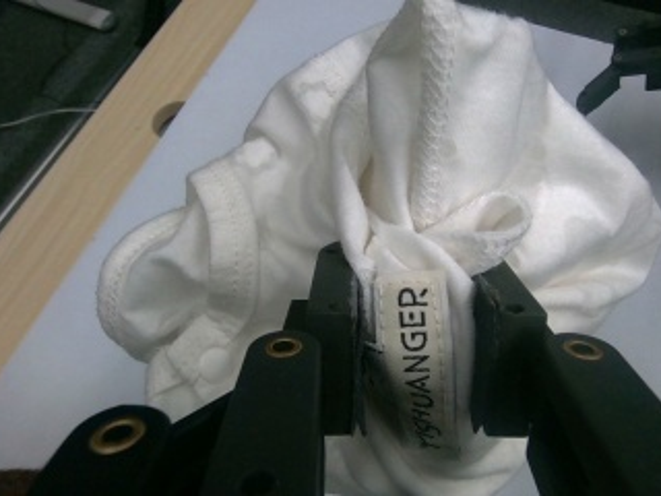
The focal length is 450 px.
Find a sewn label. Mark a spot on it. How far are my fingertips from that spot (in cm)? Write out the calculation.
Where the fingertips would meet: at (406, 273), depth ~ 11.2 cm
Sewn label: at (410, 292), depth ~ 8.3 cm
Ahead = object depth - fingertip depth = 8.3 - 11.2 = -2.9 cm
Right of the fingertips ~ -0.2 cm
Down from the fingertips ~ 0.2 cm
Total distance = sqrt(ahead**2 + right**2 + down**2) = sqrt((-2.9)**2 + (-0.2)**2 + 0.2**2) = 2.9 cm
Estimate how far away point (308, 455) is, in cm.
5.1
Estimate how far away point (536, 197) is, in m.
0.107
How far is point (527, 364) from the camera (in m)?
0.078
